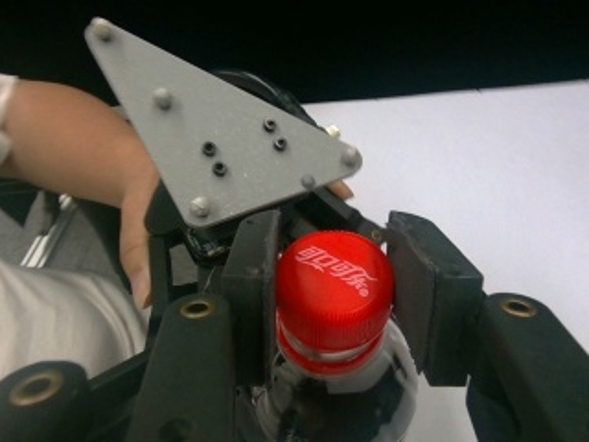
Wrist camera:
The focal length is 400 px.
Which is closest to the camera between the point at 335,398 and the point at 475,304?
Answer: The point at 475,304 is in front.
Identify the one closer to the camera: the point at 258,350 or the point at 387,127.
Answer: The point at 258,350 is the nearer one.
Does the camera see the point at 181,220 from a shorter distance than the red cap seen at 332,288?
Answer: No.
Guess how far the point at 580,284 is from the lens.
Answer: It's roughly 30.3 centimetres from the lens.
